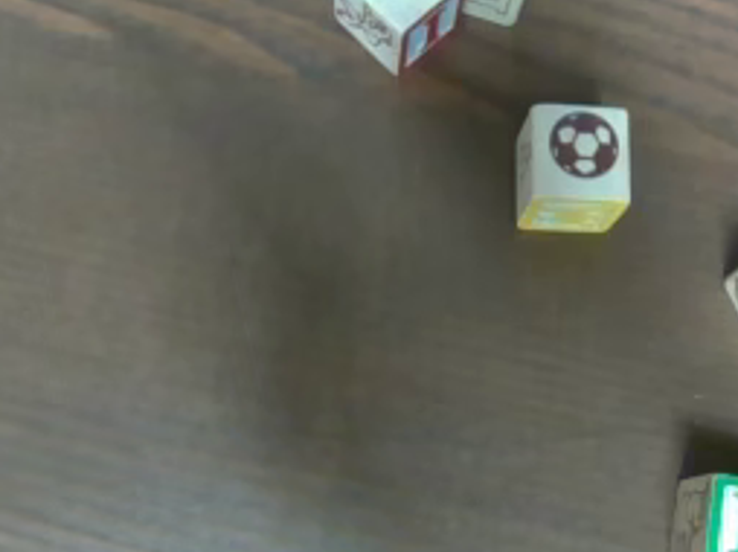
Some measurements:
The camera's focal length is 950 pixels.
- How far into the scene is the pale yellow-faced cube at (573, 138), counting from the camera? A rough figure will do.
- 283 millimetres
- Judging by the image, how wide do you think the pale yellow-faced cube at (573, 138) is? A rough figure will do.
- 33 millimetres
